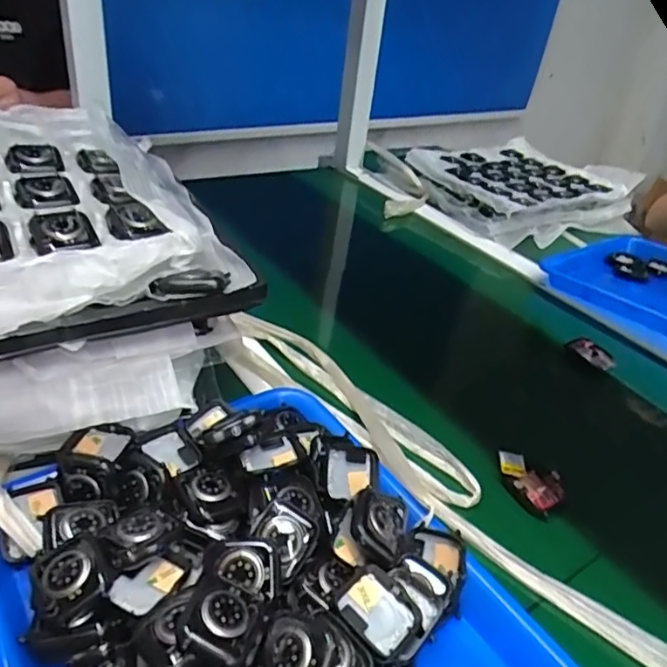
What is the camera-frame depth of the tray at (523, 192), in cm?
98.0
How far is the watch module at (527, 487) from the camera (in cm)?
45.0
